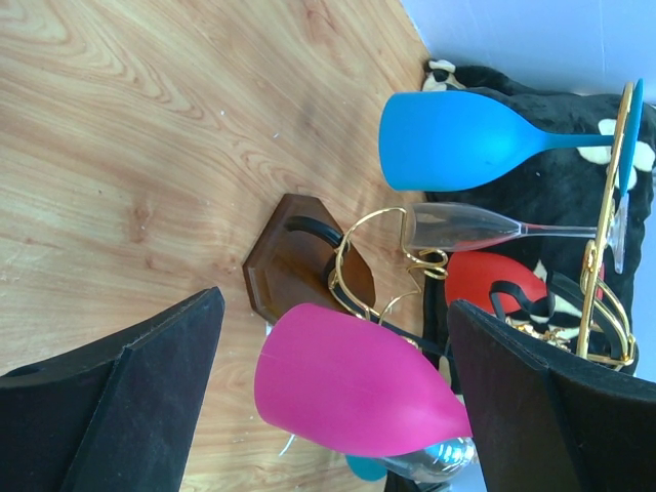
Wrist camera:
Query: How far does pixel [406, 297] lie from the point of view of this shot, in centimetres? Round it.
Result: Approximately 64 cm.
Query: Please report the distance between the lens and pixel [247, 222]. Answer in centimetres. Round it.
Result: Roughly 37 cm.
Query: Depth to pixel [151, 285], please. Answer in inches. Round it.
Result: Roughly 12 in from the viewpoint.
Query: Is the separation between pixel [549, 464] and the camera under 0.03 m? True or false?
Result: False
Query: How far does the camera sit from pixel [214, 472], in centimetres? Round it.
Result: 36 cm.
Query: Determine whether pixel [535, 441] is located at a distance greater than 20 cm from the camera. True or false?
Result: False
